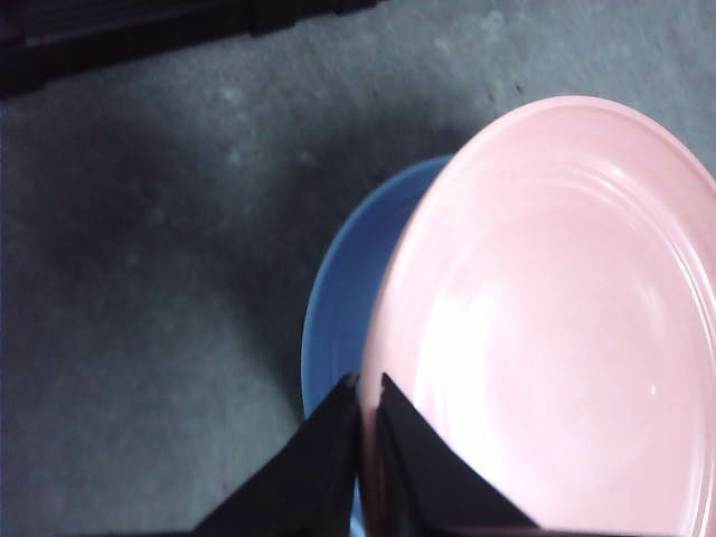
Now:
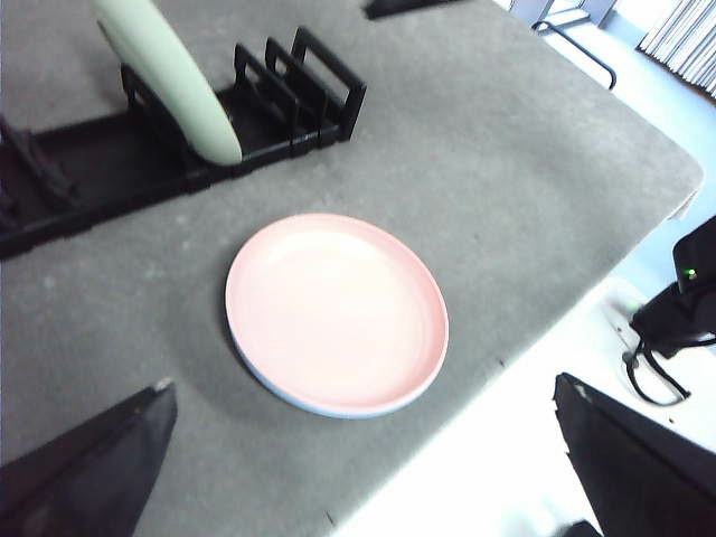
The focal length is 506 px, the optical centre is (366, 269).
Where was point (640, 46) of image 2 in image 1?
out of view
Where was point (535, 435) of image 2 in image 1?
out of view
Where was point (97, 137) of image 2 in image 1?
out of view
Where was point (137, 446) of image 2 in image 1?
on the gripper
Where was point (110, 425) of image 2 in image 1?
on the gripper
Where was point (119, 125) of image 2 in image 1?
out of view
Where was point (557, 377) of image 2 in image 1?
moved
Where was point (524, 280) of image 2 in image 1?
out of view
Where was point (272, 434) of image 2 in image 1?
out of view
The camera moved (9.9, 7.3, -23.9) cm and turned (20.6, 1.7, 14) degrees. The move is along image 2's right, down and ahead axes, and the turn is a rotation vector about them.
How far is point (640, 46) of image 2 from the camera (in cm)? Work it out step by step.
In image 1: out of view, so can't triangulate
Estimated depth ≈ 328.5 cm
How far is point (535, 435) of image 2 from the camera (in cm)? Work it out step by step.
In image 1: out of view, so can't triangulate
Estimated depth ≈ 47.7 cm
